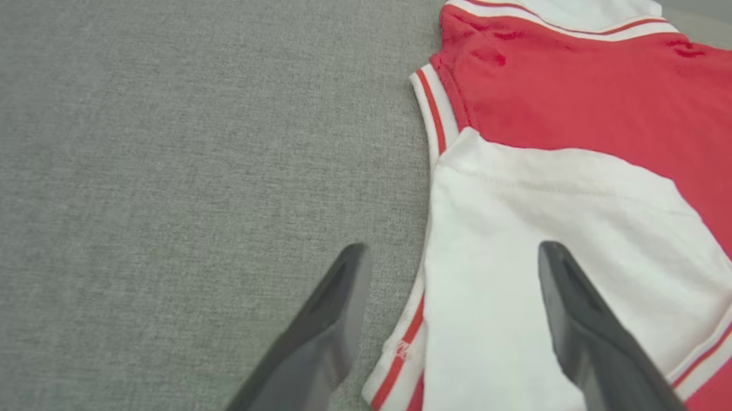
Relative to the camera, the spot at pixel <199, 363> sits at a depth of 14.7 cm.
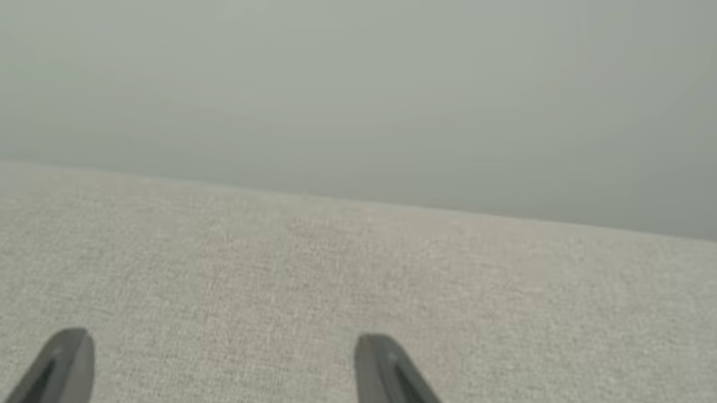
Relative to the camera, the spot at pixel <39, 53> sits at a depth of 64.1 cm.
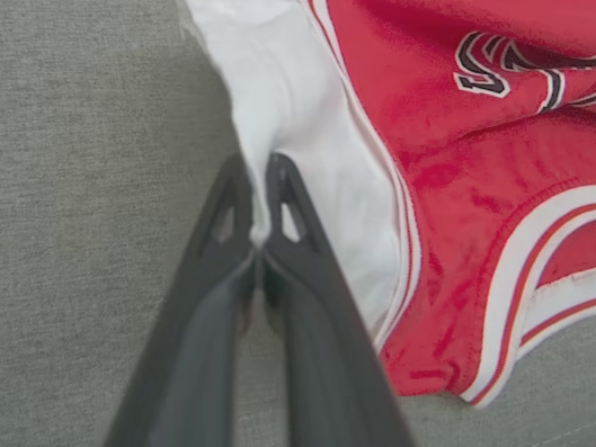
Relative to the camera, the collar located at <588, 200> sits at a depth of 27.8 cm.
